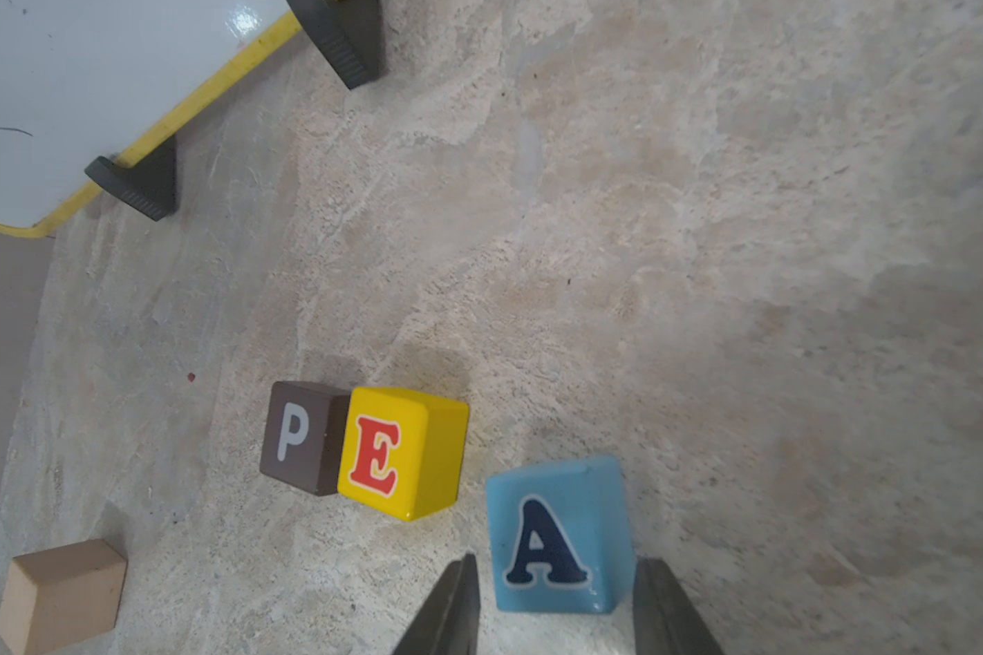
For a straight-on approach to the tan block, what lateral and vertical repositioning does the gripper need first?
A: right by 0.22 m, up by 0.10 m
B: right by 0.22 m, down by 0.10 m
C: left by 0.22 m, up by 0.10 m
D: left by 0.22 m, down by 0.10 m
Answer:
D
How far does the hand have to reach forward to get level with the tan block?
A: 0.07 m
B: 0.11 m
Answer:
A
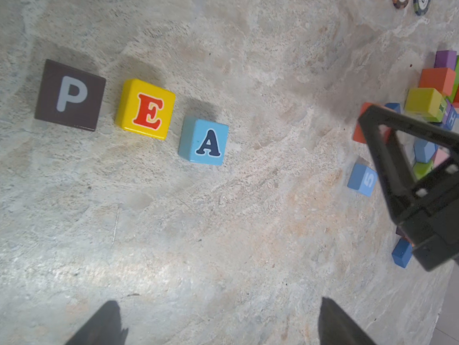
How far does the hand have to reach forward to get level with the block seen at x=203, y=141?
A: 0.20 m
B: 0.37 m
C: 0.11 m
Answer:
C
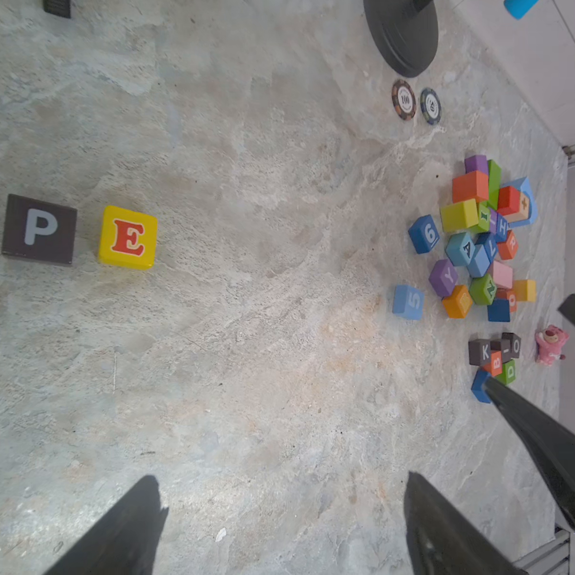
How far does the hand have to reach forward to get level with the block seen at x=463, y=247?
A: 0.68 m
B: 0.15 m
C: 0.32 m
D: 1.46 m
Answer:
C
